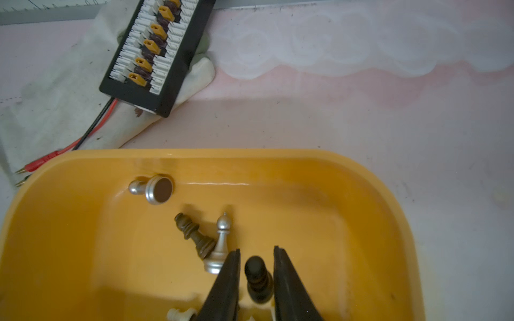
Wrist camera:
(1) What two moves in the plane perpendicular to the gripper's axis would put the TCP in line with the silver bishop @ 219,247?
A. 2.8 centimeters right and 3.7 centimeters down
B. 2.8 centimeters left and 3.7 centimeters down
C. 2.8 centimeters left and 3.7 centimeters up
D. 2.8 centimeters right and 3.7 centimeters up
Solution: B
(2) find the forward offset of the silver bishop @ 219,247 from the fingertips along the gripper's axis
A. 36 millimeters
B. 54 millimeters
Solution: A
